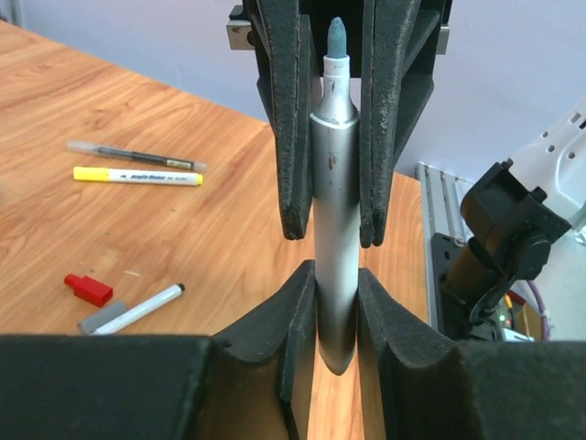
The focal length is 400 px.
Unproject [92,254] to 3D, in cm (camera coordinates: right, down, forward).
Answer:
(-16.5, 2.9, 34.7)

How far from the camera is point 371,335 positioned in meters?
0.080

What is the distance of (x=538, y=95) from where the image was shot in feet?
1.872

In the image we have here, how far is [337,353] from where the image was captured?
12.3cm

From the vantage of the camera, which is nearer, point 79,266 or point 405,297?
point 79,266

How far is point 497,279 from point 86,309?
35.5 centimetres

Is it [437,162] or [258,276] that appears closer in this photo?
[258,276]

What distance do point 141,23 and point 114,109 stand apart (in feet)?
0.703

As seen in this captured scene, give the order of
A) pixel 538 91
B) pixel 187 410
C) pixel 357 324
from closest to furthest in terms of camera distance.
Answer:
pixel 187 410, pixel 357 324, pixel 538 91

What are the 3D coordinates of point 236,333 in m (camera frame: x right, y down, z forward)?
(-0.011, 0.023, 0.083)

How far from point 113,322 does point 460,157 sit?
581 millimetres

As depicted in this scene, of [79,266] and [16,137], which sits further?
[16,137]

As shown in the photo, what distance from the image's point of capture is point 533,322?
42.1 centimetres

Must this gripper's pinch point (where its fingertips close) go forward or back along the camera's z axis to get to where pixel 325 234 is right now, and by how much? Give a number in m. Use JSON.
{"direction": "back", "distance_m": 0.047}

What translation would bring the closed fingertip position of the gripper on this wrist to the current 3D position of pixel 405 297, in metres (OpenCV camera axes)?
(0.101, 0.061, 0.255)

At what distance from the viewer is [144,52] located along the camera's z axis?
686mm

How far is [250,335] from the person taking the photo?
8.1cm

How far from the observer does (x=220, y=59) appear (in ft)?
2.167

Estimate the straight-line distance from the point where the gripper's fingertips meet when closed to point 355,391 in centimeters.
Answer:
19.8

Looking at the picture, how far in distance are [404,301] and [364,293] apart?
313mm

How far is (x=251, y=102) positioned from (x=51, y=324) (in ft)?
1.615

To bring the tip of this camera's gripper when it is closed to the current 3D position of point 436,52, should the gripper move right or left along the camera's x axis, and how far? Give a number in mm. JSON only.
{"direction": "right", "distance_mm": 35}

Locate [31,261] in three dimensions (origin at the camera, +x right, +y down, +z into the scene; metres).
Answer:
(-0.200, 0.032, 0.327)

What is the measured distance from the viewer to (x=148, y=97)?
0.586 metres

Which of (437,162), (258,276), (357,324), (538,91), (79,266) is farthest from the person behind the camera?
(437,162)

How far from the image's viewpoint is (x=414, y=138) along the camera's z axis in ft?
2.174

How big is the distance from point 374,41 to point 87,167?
416 mm
